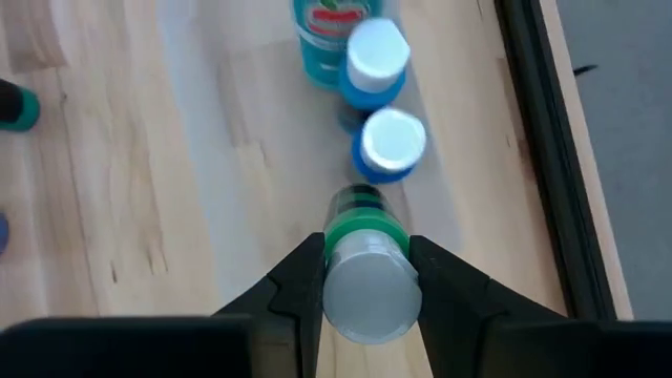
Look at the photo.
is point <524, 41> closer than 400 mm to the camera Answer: Yep.
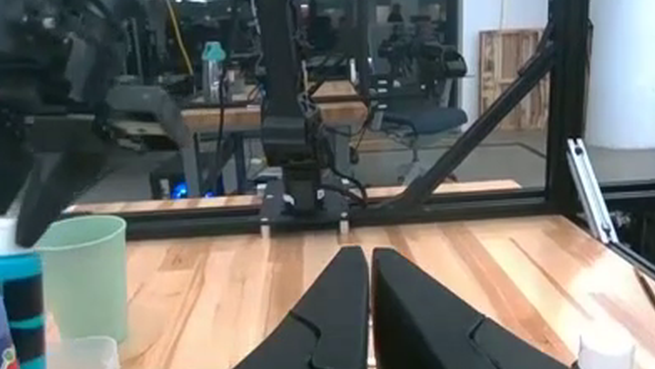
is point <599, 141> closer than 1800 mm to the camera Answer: Nope.
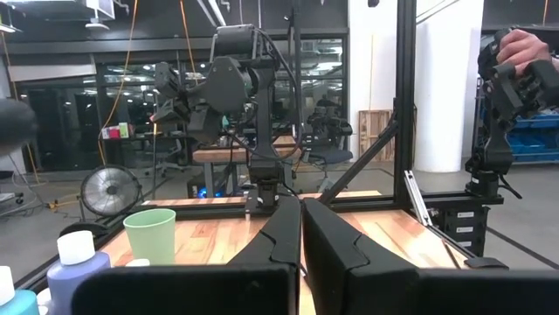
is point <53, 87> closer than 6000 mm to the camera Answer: Yep.
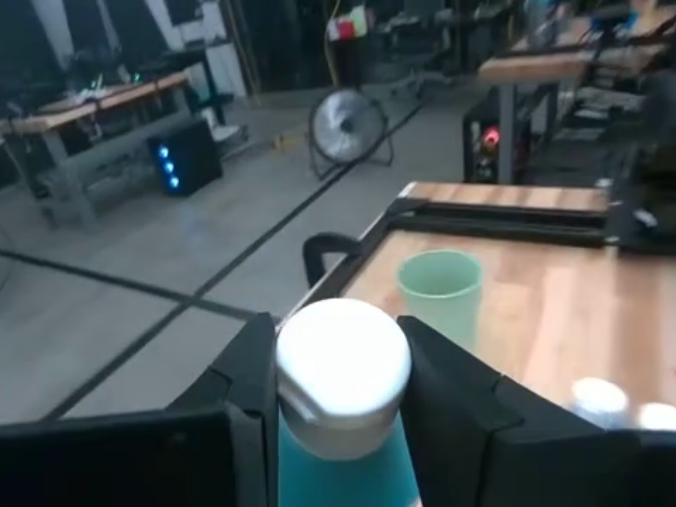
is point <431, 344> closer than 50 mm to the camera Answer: Nope.
